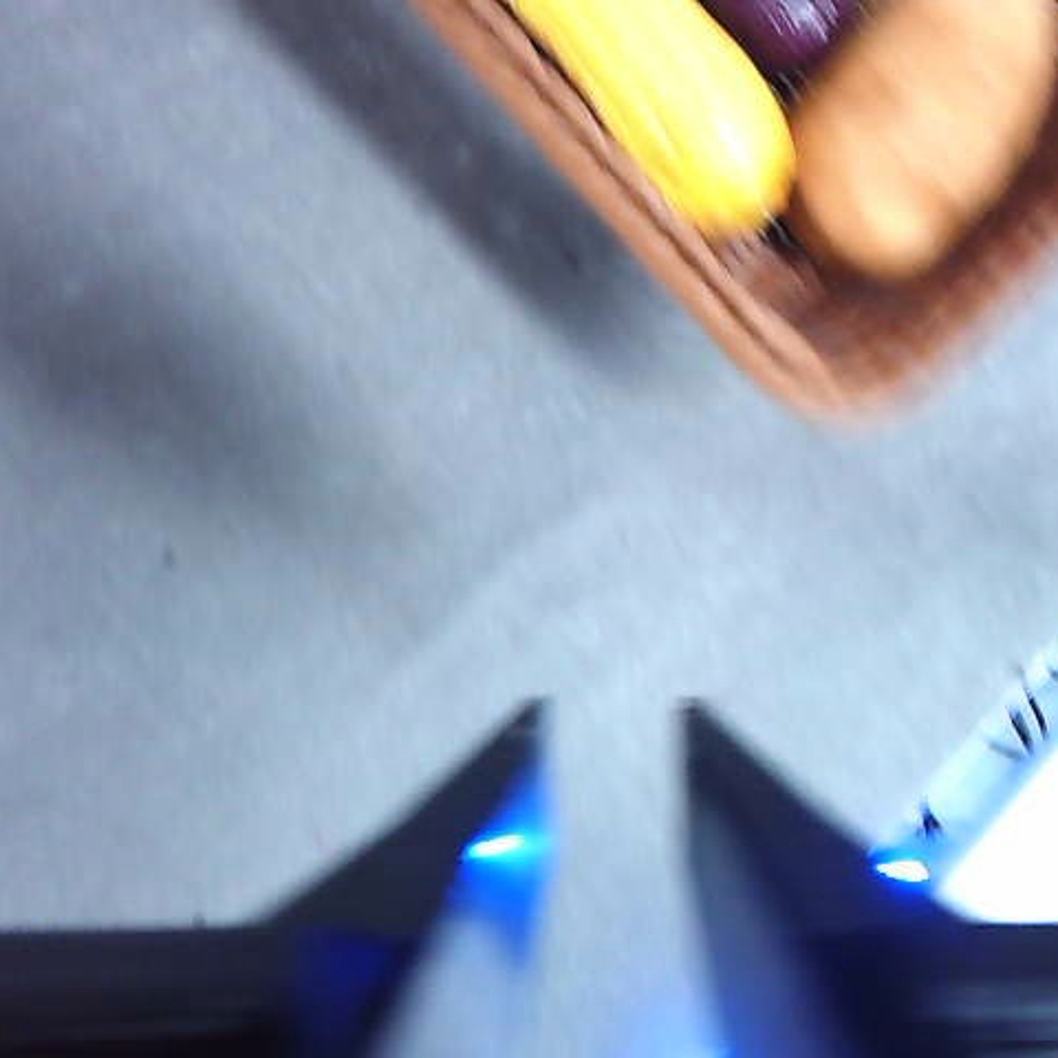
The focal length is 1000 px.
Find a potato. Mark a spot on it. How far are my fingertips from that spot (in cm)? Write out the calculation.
Where the fingertips would meet: pixel (611, 732), depth ≈ 13.3 cm
Potato: pixel (915, 126), depth ≈ 33.3 cm
Forward = object depth - fingertip depth = 33.3 - 13.3 = 20.0 cm
Right of the fingertips ≈ 10.1 cm
Down from the fingertips ≈ -16.1 cm
Distance = sqrt(forward^2 + right^2 + down^2) = sqrt(20.0^2 + 10.1^2 + (-16.1)^2) = 27.6 cm
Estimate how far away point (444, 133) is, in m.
0.413
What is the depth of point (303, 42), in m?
0.409
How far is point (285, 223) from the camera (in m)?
0.388
